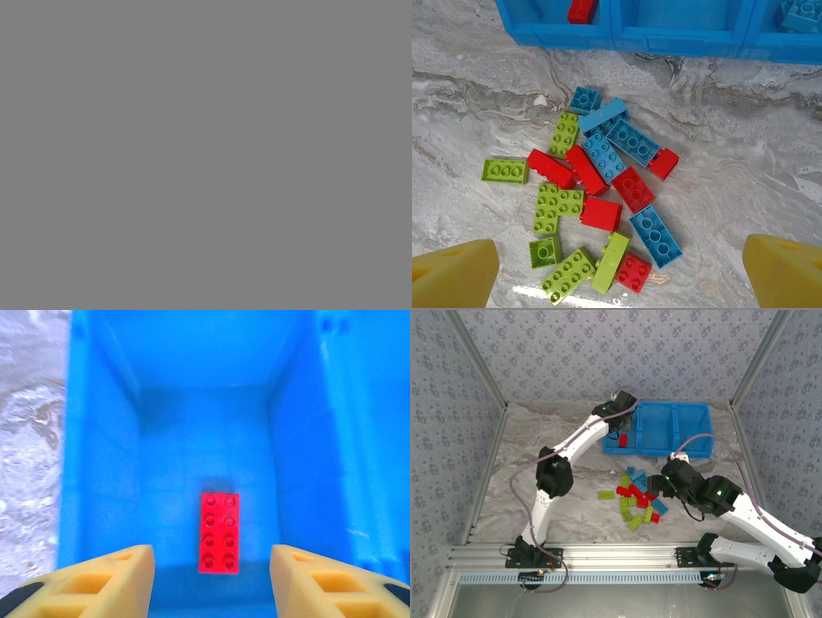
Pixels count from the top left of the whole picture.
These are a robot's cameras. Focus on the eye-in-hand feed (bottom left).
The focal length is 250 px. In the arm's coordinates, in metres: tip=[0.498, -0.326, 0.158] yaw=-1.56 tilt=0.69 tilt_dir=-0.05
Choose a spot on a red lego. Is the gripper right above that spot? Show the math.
Red lego: pixel (219, 532)
Where the gripper would land: (205, 541)
Gap right in the picture ≈ 0.012 m
Gap up in the picture ≈ 0.007 m
Picture right, in the arm's axes = (cos(yaw), sin(yaw)) = (cos(-1.56), sin(-1.56)) = (0.011, -1.000)
Picture up, in the arm's axes = (-sin(yaw), cos(yaw)) = (1.000, 0.011)
Move = gap right × picture right + gap up × picture up = 0.012 × (0.011, -1.000) + 0.007 × (1.000, 0.011) = (0.007, -0.012) m
Goal = tip + move = (0.498, -0.326) + (0.007, -0.012) = (0.505, -0.338) m
Distance to move = √(0.007² + (-0.012)²) = 0.014 m
Lined up (within 0.02 m)? 0.014 < 0.02, so yes
